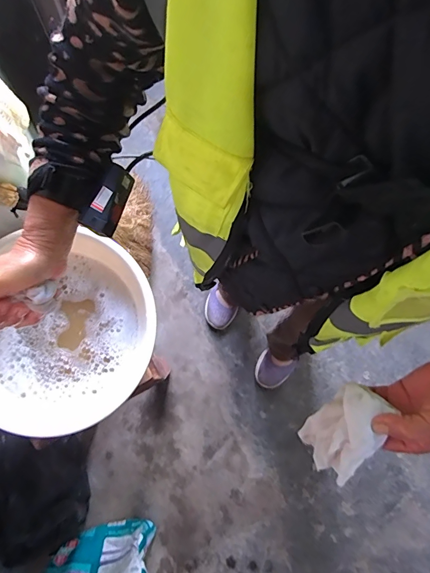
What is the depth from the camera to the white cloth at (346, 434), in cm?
38.1
